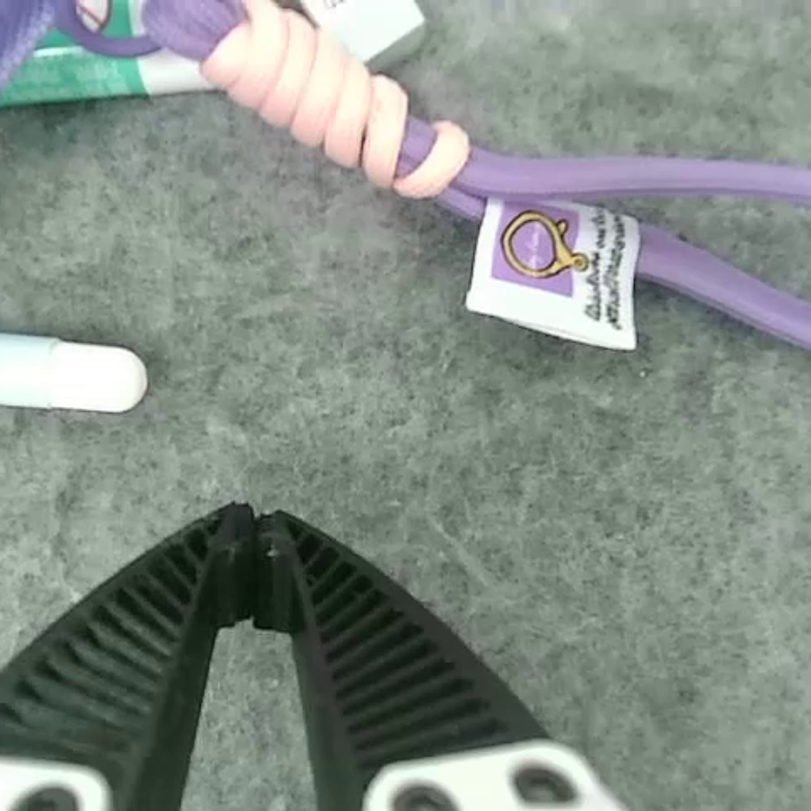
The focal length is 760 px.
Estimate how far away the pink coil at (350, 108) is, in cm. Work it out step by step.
Real size ≈ 4.2 cm
Edges: (231, 34), (456, 174)
Apparent size = √((456 - 231)² + (174 - 34)²) = 265 px
Distance = focal length · real size / apparent size = 760 · 4.2 / 265 = 12.0 cm
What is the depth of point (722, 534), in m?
0.139
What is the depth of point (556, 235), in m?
0.132
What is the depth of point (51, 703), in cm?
8.5
